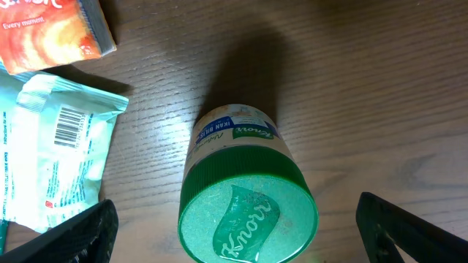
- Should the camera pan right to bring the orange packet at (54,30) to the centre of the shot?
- No.
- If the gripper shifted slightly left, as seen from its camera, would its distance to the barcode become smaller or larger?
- Smaller.
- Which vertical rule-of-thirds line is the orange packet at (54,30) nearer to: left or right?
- Left.
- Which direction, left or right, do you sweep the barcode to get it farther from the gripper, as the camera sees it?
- Left.
